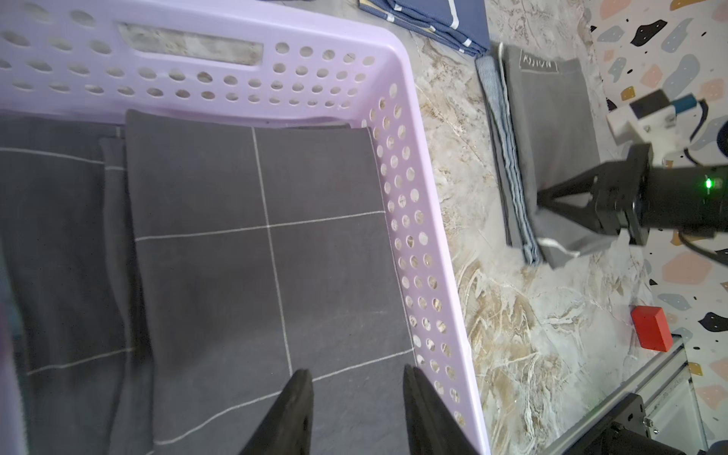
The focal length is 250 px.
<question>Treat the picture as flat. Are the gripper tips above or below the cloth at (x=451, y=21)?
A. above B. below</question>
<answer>B.</answer>
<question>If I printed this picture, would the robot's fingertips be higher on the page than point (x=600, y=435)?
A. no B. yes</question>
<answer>B.</answer>
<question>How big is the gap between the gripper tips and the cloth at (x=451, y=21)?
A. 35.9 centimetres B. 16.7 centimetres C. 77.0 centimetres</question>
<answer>A.</answer>
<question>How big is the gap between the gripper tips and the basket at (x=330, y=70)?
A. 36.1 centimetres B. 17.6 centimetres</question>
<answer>B.</answer>
